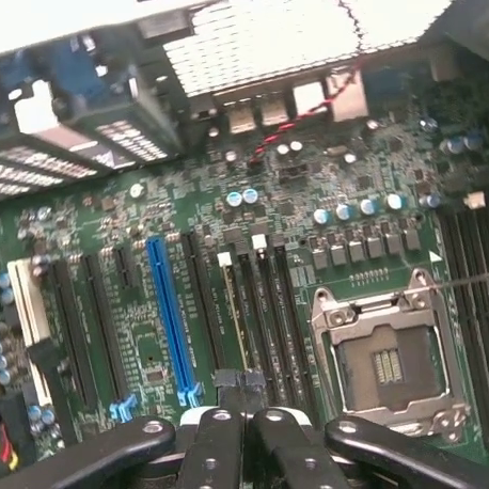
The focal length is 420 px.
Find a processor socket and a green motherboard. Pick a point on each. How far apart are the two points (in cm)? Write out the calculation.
Processor socket: pixel (385, 352), depth ≈ 23.9 cm
Green motherboard: pixel (184, 269), depth ≈ 24.8 cm
Gap across the image ≈ 12.5 cm
Depth gap = 24.8 - 23.9 = 0.9 cm
Straight-line distance = √(gap across the image² + depth gap²) = √(12.5² + 0.9²) = 12.5 cm
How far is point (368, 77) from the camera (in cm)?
22.2
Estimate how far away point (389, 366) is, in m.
0.240
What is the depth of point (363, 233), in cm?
23.9
